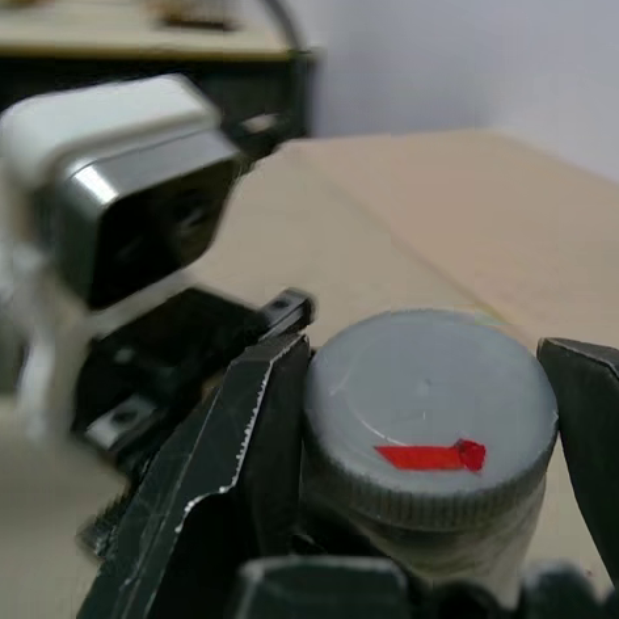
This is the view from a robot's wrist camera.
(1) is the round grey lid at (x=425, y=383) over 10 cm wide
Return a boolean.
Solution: False
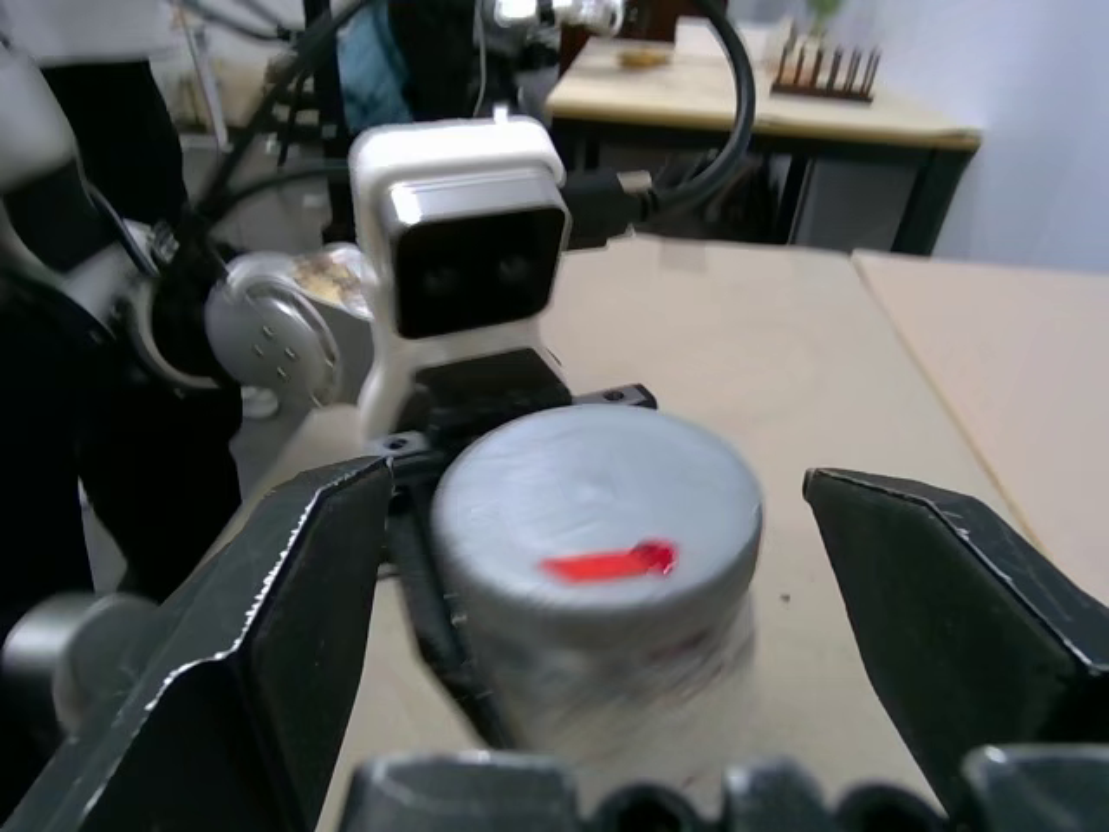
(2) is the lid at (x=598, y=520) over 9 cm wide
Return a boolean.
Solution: False
